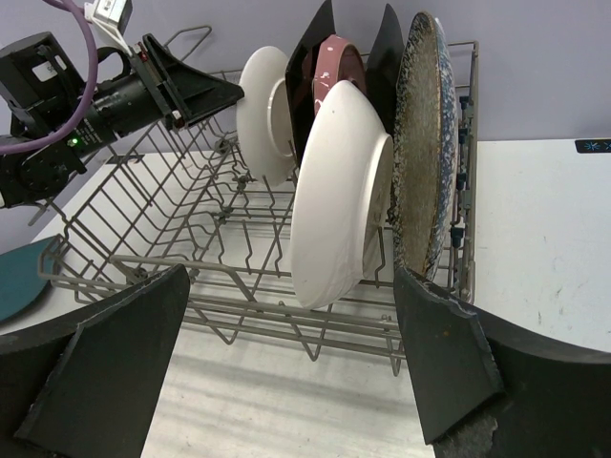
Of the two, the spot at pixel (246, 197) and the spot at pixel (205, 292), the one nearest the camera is the spot at pixel (205, 292).
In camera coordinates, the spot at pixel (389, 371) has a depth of 41.3 cm.
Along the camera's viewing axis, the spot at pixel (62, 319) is 9.0 cm out.
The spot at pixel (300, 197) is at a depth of 21.3 cm.
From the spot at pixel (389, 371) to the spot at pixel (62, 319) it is 38.0 cm.
